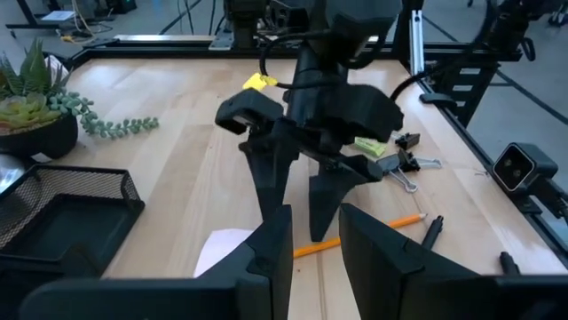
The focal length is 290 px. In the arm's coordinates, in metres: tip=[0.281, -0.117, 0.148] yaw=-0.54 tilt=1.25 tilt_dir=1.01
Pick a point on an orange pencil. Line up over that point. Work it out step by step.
Orange pencil: at (414, 218)
Going straight down, the gripper lands: below the picture
Gap right in the picture ~ 0.135 m
Gap up in the picture ~ 0.127 m
Picture right, in the arm's axes = (cos(yaw), sin(yaw)) = (cos(-0.54), sin(-0.54)) = (0.858, -0.514)
Picture up, in the arm's axes = (-sin(yaw), cos(yaw)) = (0.514, 0.858)
Move = gap right * picture right + gap up * picture up = 0.135 * (0.858, -0.514) + 0.127 * (0.514, 0.858) = (0.181, 0.040) m
New position = tip + move = (0.281, -0.117) + (0.181, 0.040) = (0.462, -0.077) m
Length of the move = sqrt(0.181**2 + 0.040**2) = 0.185 m
Lined up before the move (within 0.02 m)? 0.185 >= 0.02, so no
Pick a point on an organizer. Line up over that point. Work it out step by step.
Organizer: at (72, 207)
Going straight down, the gripper lands: below the picture
Gap right in the picture ~ -0.237 m
Gap up in the picture ~ 0.140 m
Picture right, in the arm's axes = (cos(yaw), sin(yaw)) = (cos(-0.54), sin(-0.54)) = (0.858, -0.514)
Picture up, in the arm's axes = (-sin(yaw), cos(yaw)) = (0.514, 0.858)
Move = gap right * picture right + gap up * picture up = -0.237 * (0.858, -0.514) + 0.140 * (0.514, 0.858) = (-0.131, 0.242) m
New position = tip + move = (0.281, -0.117) + (-0.131, 0.242) = (0.150, 0.125) m
Length of the move = sqrt((-0.131)**2 + 0.242**2) = 0.275 m
Lined up before the move (within 0.02 m)? 0.275 >= 0.02, so no
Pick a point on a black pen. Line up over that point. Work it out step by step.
Black pen: at (435, 229)
Going straight down, the gripper lands: below the picture
Gap right in the picture ~ 0.149 m
Gap up in the picture ~ 0.110 m
Picture right, in the arm's axes = (cos(yaw), sin(yaw)) = (cos(-0.54), sin(-0.54)) = (0.858, -0.514)
Picture up, in the arm's axes = (-sin(yaw), cos(yaw)) = (0.514, 0.858)
Move = gap right * picture right + gap up * picture up = 0.149 * (0.858, -0.514) + 0.110 * (0.514, 0.858) = (0.184, 0.018) m
New position = tip + move = (0.281, -0.117) + (0.184, 0.018) = (0.465, -0.099) m
Length of the move = sqrt(0.184**2 + 0.018**2) = 0.185 m
Lined up before the move (within 0.02 m)? 0.185 >= 0.02, so no
